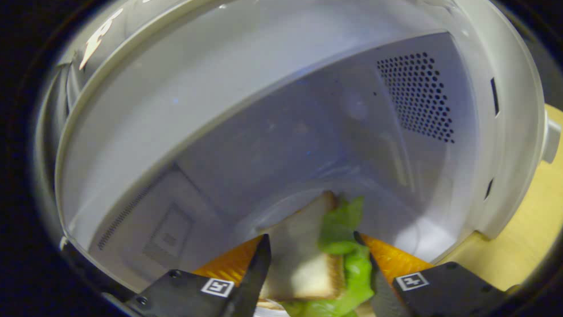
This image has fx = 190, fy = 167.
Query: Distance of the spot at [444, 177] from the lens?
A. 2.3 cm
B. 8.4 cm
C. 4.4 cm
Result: B
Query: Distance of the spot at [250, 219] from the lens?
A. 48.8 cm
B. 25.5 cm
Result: B
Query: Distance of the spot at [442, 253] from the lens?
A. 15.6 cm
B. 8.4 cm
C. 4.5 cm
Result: B
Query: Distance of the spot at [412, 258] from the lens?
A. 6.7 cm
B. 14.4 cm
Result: A
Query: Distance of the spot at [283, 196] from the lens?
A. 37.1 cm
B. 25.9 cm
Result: B
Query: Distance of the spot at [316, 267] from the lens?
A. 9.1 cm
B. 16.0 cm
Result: A
